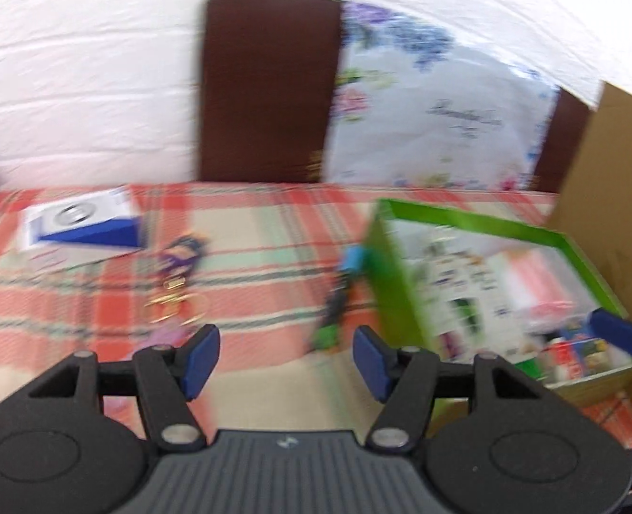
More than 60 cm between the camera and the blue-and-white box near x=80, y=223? Nope.
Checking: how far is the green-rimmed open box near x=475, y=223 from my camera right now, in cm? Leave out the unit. 35
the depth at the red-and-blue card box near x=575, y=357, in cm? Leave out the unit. 25
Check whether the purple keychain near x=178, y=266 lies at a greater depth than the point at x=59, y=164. Nope.
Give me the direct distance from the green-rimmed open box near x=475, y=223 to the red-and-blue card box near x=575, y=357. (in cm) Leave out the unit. 17
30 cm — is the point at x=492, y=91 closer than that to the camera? Nope.
